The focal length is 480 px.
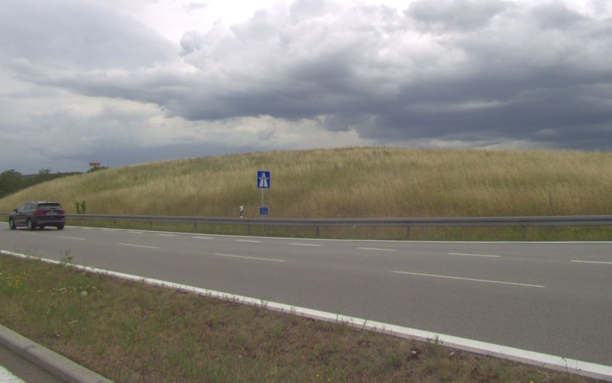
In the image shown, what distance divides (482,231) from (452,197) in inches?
170

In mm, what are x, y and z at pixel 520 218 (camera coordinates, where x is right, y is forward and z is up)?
(8912, 19982, -1084)

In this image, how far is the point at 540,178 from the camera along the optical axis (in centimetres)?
2642

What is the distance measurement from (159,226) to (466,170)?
20790mm

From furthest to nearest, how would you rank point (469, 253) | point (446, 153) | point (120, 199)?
point (446, 153)
point (120, 199)
point (469, 253)

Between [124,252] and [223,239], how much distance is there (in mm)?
6356

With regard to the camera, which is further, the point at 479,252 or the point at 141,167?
the point at 141,167

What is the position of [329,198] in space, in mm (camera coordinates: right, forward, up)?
(1360, 27681, -381)

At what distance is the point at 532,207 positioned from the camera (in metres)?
20.8

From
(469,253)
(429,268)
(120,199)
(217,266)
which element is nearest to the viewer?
(429,268)

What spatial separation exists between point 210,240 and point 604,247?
45.8 ft

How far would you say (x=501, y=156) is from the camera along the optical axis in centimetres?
3952

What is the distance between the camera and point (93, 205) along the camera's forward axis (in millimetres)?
41855

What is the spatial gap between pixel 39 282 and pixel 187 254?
17.2ft

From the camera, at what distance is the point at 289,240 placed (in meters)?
19.2

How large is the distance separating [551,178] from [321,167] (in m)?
19.4

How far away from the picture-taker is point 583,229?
1835cm

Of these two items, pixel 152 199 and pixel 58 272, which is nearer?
pixel 58 272

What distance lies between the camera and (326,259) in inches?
480

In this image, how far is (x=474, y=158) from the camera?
37147 mm

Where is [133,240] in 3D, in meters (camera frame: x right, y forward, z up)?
(-7.33, 20.53, -2.00)

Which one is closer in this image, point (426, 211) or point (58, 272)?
point (58, 272)

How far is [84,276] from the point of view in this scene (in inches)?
344
